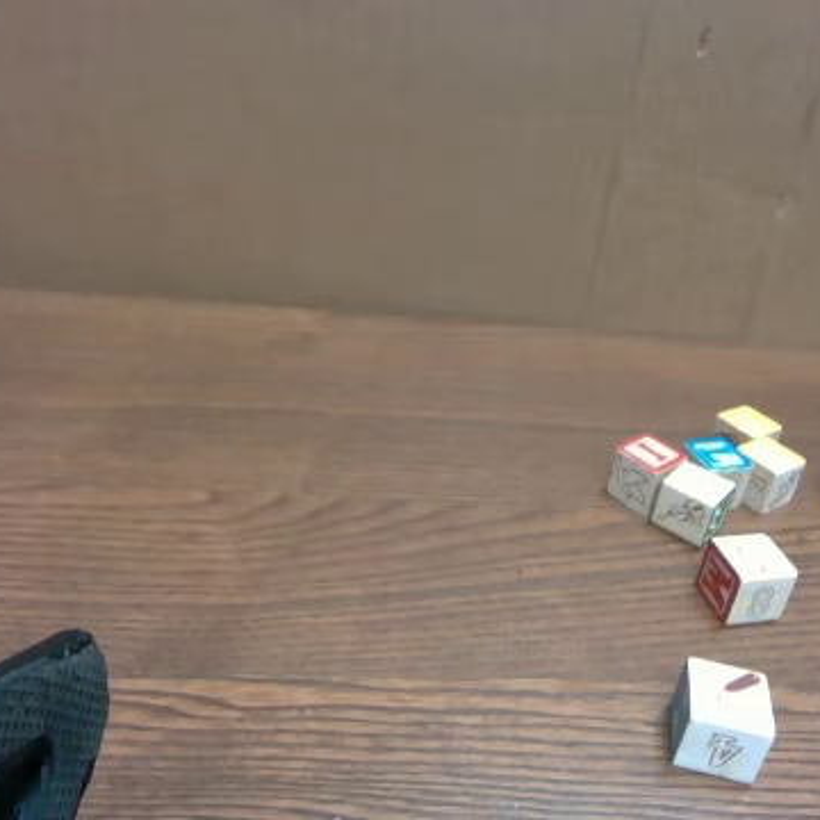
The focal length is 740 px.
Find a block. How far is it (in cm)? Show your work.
Position in the image: (723, 725)
Opposite edges: (671, 708), (775, 734)
Size in the image = sqrt((775 - 671)^2 + (734 - 708)^2) = 107 px
Physical size: about 3.7 cm
Depth = focal length * physical size / size in the image = 740 * 3.7 / 107 = 25.6 cm
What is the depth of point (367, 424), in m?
0.461
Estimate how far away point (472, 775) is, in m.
0.265
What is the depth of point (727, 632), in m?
0.343
